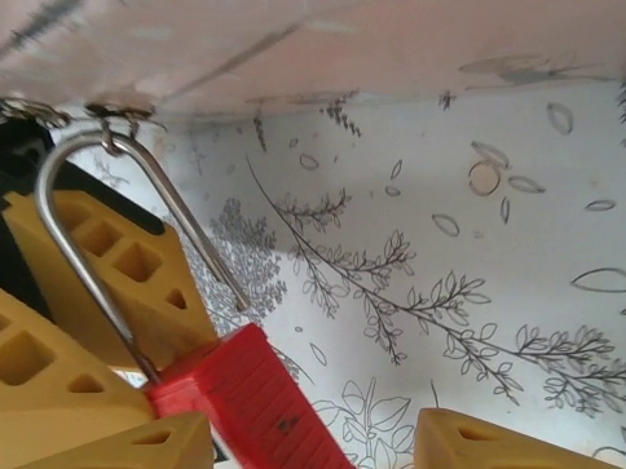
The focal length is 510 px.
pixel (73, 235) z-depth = 12.7 cm
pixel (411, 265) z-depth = 12.8 cm
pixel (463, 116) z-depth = 11.4 cm
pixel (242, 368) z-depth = 10.1 cm
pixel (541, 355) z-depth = 10.4 cm
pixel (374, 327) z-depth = 14.0 cm
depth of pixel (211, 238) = 20.4 cm
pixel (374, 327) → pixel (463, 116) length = 6.0 cm
